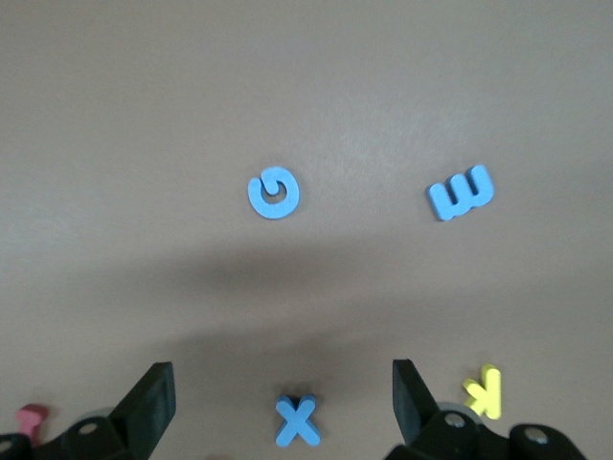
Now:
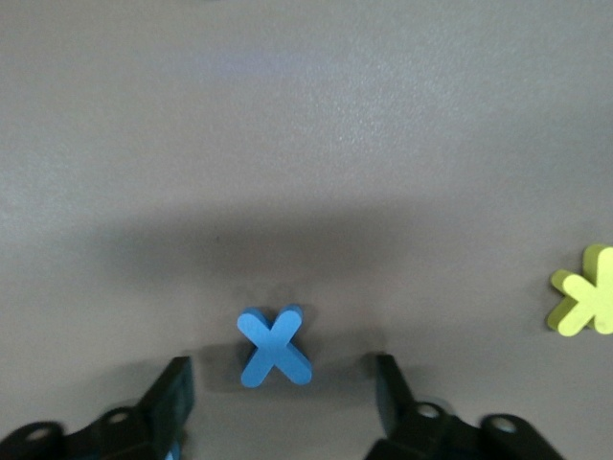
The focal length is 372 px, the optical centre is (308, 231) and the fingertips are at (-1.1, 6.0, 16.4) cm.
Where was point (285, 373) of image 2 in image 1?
[303, 438]
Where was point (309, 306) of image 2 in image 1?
[319, 396]
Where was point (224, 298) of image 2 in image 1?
[267, 390]
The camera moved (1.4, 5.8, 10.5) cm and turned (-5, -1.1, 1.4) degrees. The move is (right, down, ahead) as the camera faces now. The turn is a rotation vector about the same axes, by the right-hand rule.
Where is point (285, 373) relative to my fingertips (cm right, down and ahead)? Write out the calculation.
In image 1: (303, 438)
Lens distortion: small
With the camera's turn undone = (303, 438) rotated by (5, 1.1, -1.4) degrees = (315, 397)
Shift in x = 315 - 285 = 30 px
Pixels from centre = 315 - 308 = 7 px
Depth = (focal length · move right - pixels from centre · move ahead) / shift = (372 · 1.4 - 7 · 10.5) / 30 = (520.8 - 73.5) / 30 = 447.3 / 30 = 14.9 cm
Right of the camera = (x - centre x) · depth / focal length = (285 - 308) · 14.9 / 372 = -0.9 cm
Down from the camera = (y - centre y) · depth / focal length = (373 - 231) · 14.9 / 372 = 5.7 cm
From the fingertips = (right, down, depth) - fingertips = (-0.9, 5.7, 14.9) - (-1.1, 6.0, 16.4) = (0.2, -0.3, -1.5) cm
Between the fingers? yes
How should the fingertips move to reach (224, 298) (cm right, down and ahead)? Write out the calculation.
In image 1: (267, 390)
Lens distortion: small
With the camera's turn undone = (267, 390) rotated by (5, 1.1, -1.4) degrees = (279, 353)
Shift in x = 279 - 224 = 55 px
Pixels from centre = 279 - 308 = -29 px
Depth = (focal length · move right - pixels from centre · move ahead) / shift = (372 · 1.4 - (-29) · 10.5) / 55 = (520.8 - (-304.5)) / 55 = 825.3 / 55 = 15.0 cm
Right of the camera = (x - centre x) · depth / focal length = (224 - 308) · 15.0 / 372 = -3.4 cm
Down from the camera = (y - centre y) · depth / focal length = (298 - 231) · 15.0 / 372 = 2.7 cm
From the fingertips = (right, down, depth) - fingertips = (-3.4, 2.7, 15.0) - (-1.1, 6.0, 16.4) = (-2.3, -3.3, -1.4) cm
Between the fingers? no
